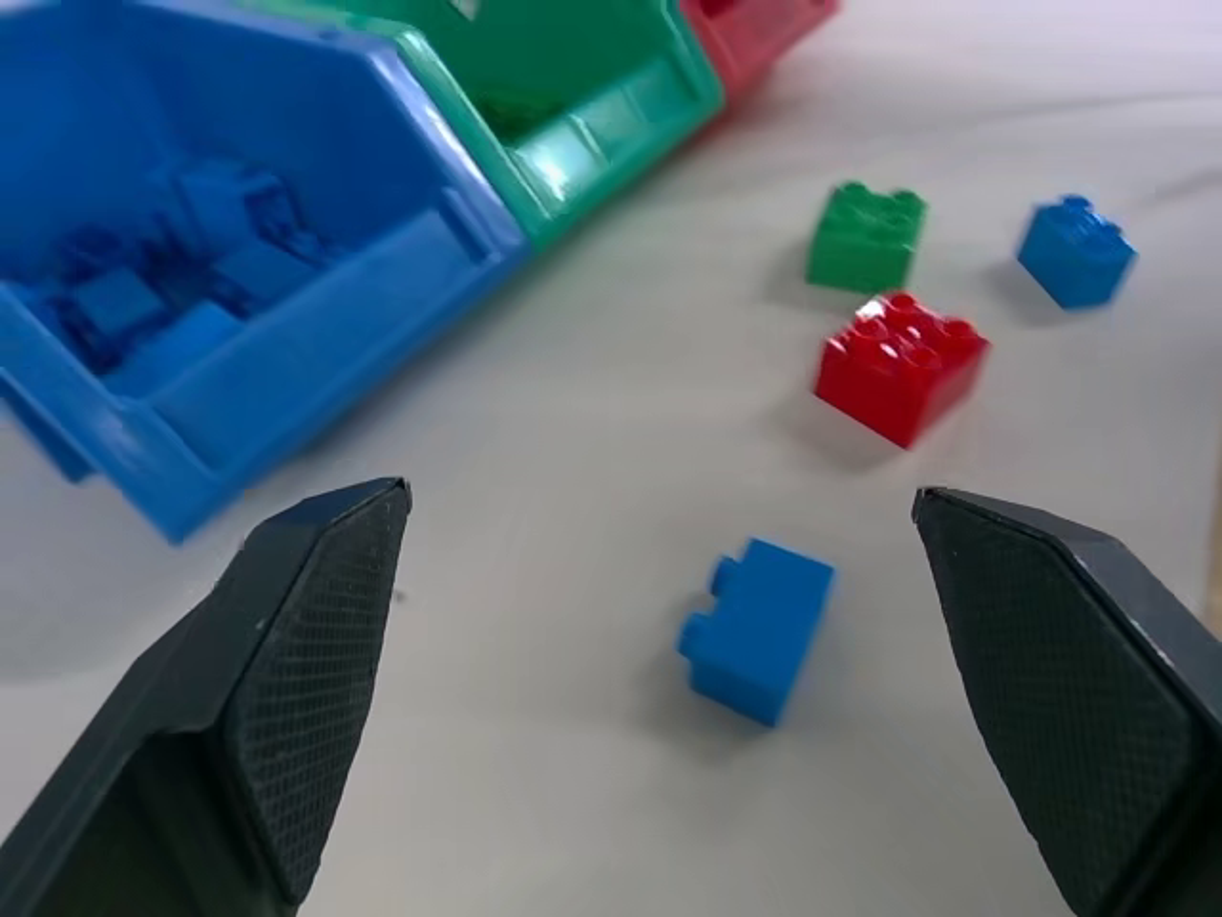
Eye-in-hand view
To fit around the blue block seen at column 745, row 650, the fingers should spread 0.020 meters.
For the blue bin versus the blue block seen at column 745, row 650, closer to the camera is the blue block.
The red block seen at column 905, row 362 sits 0.198 meters from the camera.
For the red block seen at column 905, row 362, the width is 0.038 meters.
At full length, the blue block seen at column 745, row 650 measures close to 0.034 meters.
